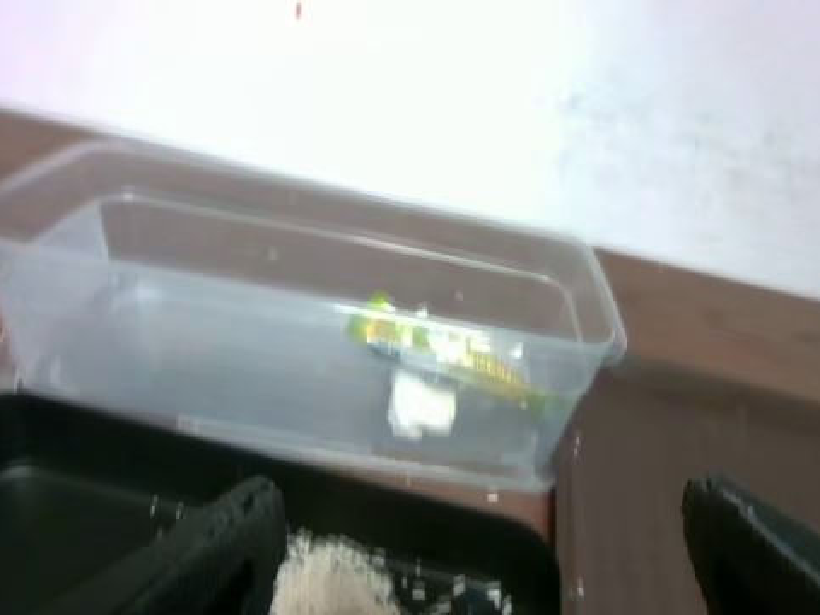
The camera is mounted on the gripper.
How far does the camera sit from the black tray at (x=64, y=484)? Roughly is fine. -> 26cm
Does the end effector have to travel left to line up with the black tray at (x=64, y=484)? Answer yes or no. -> yes
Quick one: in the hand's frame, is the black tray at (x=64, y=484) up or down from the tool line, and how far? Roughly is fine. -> 11cm down
